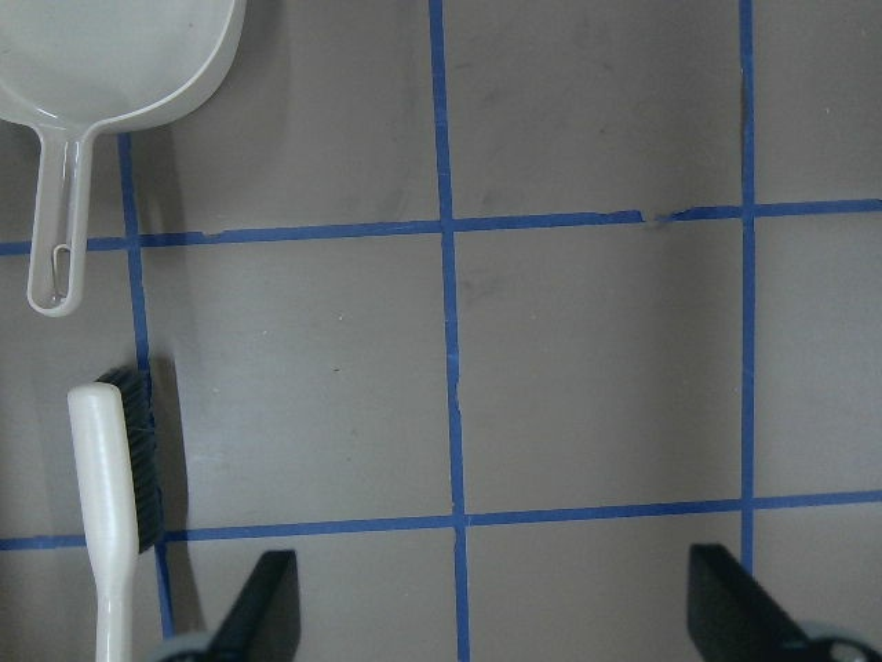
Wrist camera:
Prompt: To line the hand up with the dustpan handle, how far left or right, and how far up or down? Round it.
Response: Left by 0.27 meters, up by 0.07 meters

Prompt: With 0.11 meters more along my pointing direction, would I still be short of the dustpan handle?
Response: Yes

